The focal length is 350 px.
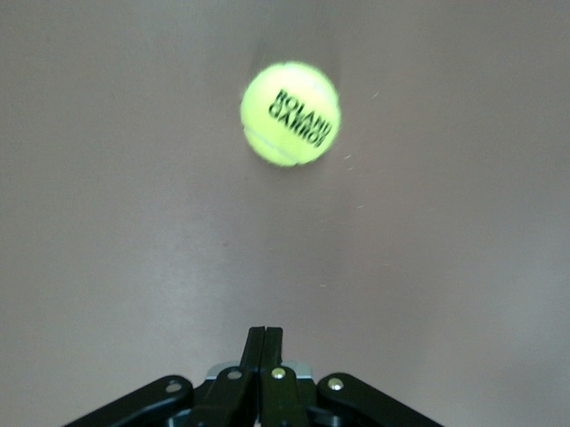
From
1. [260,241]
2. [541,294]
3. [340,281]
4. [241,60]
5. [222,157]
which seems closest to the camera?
[241,60]

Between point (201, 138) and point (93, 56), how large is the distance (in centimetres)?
9.1

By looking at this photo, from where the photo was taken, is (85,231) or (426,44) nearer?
(426,44)

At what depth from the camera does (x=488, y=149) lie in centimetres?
30.3

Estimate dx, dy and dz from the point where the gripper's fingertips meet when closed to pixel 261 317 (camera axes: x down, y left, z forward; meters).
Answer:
(0.036, 0.015, 0.174)

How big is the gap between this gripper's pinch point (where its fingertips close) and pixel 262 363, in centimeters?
3.8

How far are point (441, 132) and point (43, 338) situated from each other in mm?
404

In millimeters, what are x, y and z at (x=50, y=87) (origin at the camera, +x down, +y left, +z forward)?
(-93, 170, 245)

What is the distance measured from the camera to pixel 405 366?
385 millimetres

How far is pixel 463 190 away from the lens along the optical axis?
0.315 meters

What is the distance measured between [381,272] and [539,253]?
0.168 metres

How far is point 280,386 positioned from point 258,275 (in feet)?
0.697

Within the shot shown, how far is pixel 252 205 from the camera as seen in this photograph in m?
0.296

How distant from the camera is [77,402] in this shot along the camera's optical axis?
0.350 metres

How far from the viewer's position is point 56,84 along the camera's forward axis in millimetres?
245

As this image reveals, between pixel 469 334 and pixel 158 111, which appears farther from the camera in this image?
pixel 469 334

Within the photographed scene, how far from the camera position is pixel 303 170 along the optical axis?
0.290 metres

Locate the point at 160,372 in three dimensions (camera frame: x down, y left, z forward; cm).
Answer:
(15.8, 12.9, 34.8)

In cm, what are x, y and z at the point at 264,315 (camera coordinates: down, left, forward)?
(9.6, 2.3, 33.8)

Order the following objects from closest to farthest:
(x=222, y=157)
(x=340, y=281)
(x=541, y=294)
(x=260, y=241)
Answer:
1. (x=222, y=157)
2. (x=260, y=241)
3. (x=340, y=281)
4. (x=541, y=294)

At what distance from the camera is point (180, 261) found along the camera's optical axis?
306 mm

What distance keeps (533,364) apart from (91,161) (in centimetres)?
51.7

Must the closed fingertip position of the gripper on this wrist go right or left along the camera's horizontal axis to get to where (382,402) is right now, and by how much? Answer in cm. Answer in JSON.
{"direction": "right", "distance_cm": 3.8}

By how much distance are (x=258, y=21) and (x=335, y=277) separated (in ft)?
0.743

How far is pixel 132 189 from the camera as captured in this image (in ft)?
0.913

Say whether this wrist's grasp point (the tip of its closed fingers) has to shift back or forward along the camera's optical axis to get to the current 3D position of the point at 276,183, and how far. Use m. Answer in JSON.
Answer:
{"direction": "forward", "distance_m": 0.127}

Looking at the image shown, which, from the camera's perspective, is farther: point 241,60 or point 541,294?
point 541,294
